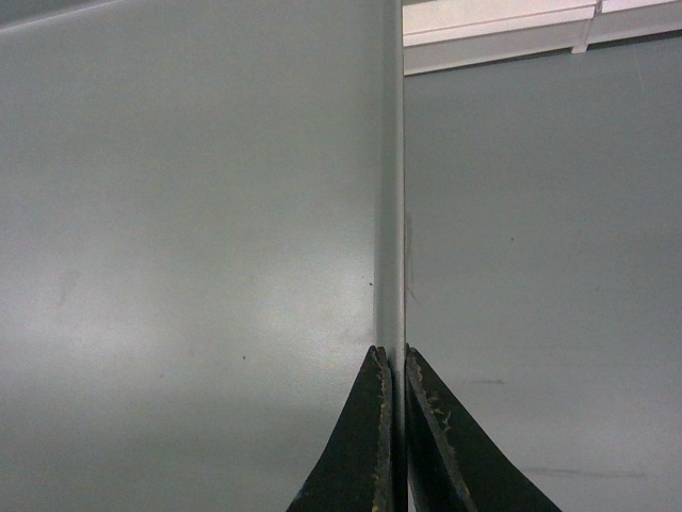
### Of point 169,137 and point 362,258, is the latter farther from the camera?
No.

### Roughly how far is point 184,308 from the tray at 192,213 in the actual scene? In centimeters, please.
Close to 3.1 cm.

### Distance from camera to point 75,175 minus distance to point 184,308: what is it? In centimeters, please.
Around 3.2 cm deeper.

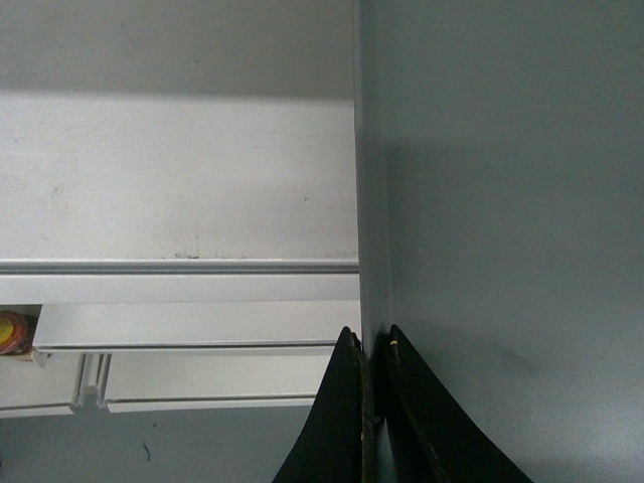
### Of the tray at 503,222 and point 76,362, is the latter farther from the camera?
Yes.

### Roughly how far is the tray at 503,222 from point 121,232 in the actual scene? In centimeters, please.
Close to 22.0 cm.

### Distance from camera to point 286,282 minus distance to point 370,188: what is it? In centimeters, please.
Around 13.2 cm deeper.

